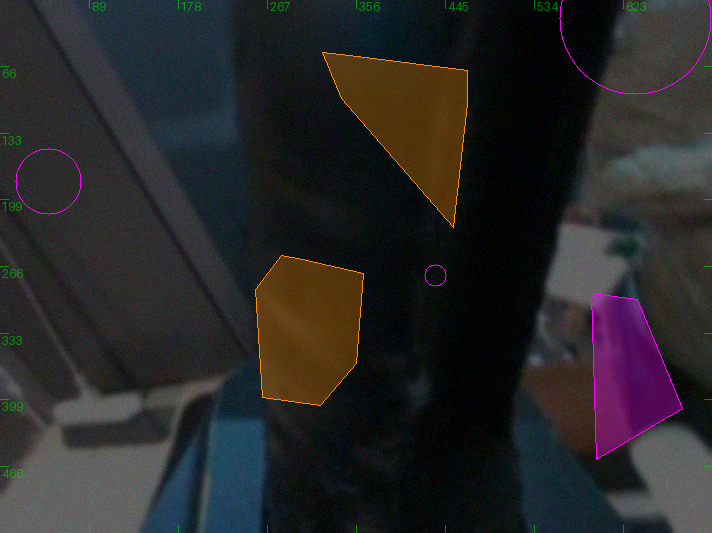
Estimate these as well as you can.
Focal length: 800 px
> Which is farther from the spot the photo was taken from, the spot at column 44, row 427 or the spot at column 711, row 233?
the spot at column 44, row 427
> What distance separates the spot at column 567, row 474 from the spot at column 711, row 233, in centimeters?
81.6 cm
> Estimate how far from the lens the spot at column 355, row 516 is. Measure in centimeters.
6.1 cm
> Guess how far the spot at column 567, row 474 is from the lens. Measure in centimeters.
7.9 cm
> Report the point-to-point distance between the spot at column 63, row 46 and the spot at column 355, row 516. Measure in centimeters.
104.9 cm
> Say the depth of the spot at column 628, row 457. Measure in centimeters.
98.2 cm
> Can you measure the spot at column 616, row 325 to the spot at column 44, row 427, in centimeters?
98.2 cm
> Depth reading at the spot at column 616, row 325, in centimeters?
99.9 cm
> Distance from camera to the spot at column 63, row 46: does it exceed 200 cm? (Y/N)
N
